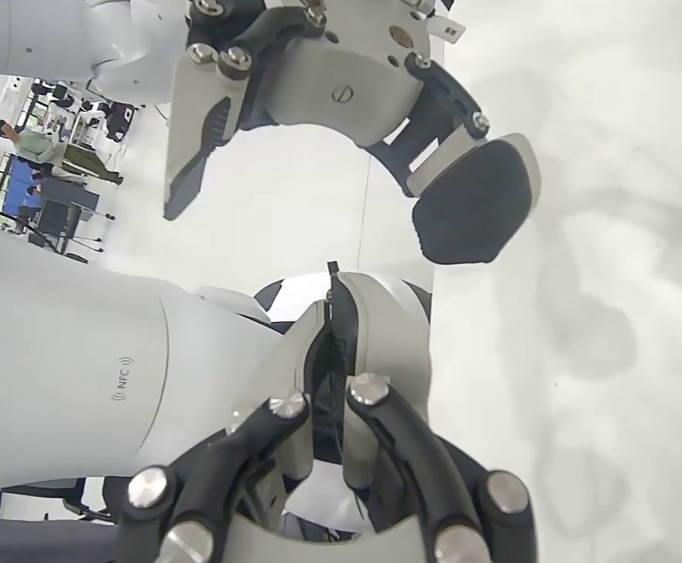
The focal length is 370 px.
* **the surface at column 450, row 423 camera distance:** 28.5 cm
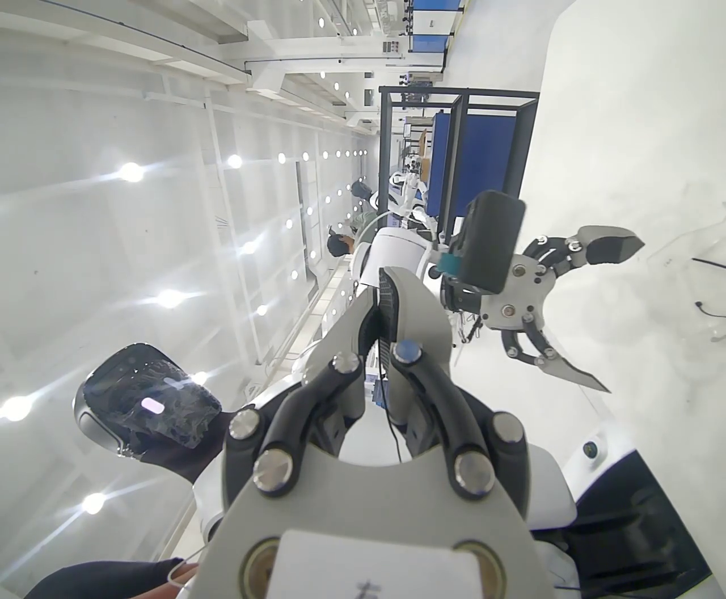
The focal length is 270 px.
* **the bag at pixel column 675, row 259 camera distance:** 27.8 cm
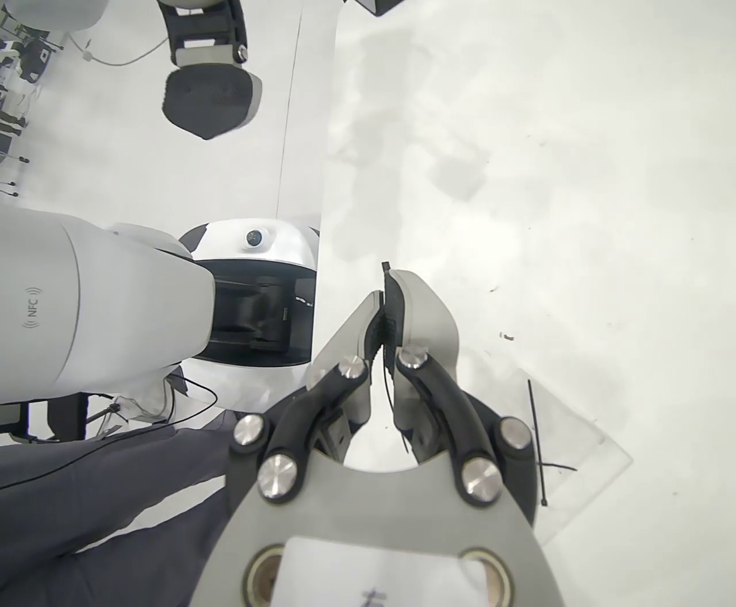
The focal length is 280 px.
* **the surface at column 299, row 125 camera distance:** 124.2 cm
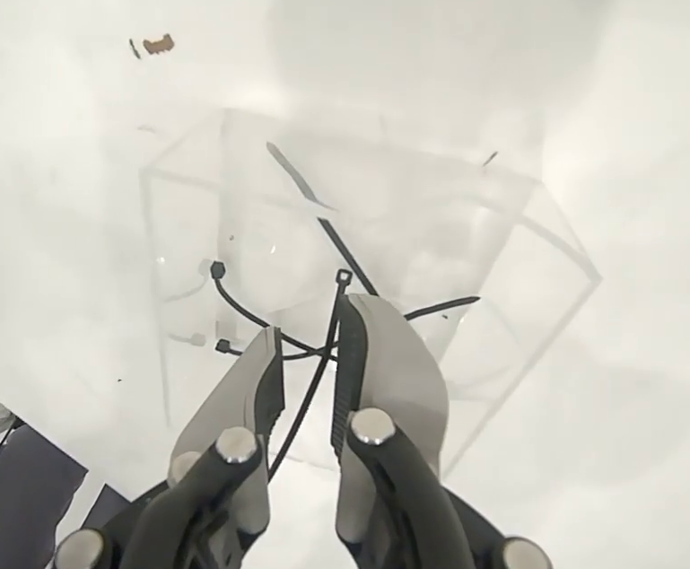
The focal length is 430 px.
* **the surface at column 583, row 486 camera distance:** 19.4 cm
